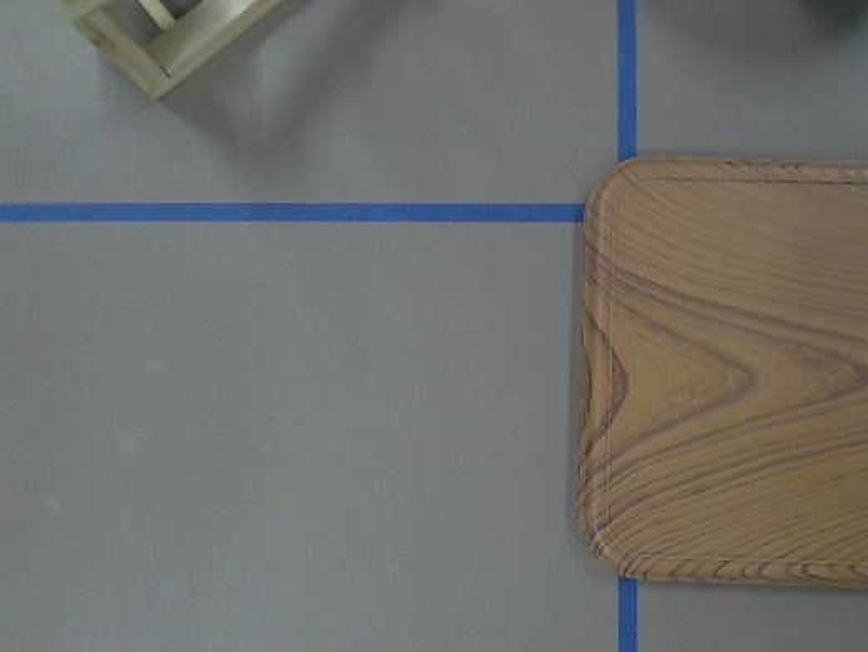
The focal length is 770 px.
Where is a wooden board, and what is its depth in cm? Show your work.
Pixel: (805, 375)
Edge pixels: (804, 584), (818, 165)
Span in pixels = sqrt((818 - 804)**2 + (584 - 165)**2) = 419 px
Real span ~ 21.3 cm
Depth = focal length * real span / span in pixels = 770 * 21.3 / 419 = 39.1 cm
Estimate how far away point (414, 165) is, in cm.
41.6
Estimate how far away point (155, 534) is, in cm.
40.8
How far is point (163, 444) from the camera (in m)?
0.41
